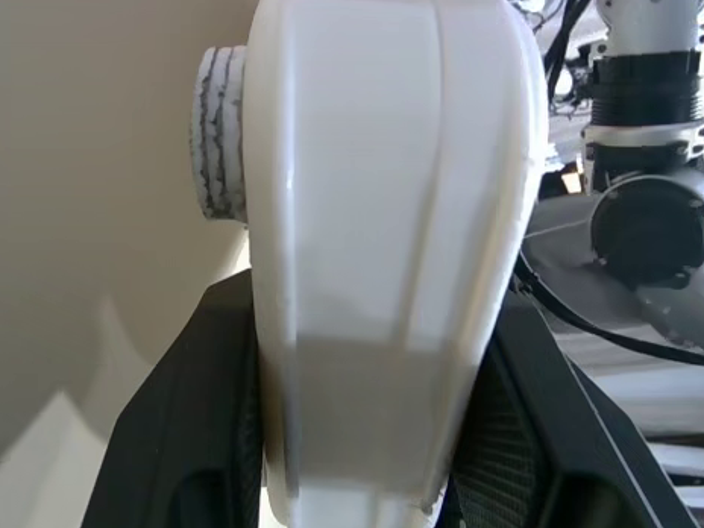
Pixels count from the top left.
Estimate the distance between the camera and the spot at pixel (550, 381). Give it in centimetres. 6.5
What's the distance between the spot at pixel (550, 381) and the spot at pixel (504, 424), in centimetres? 0.7
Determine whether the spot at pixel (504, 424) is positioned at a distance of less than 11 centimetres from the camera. Yes.
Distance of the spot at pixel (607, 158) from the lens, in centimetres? 35.0
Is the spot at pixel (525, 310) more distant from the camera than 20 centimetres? No.
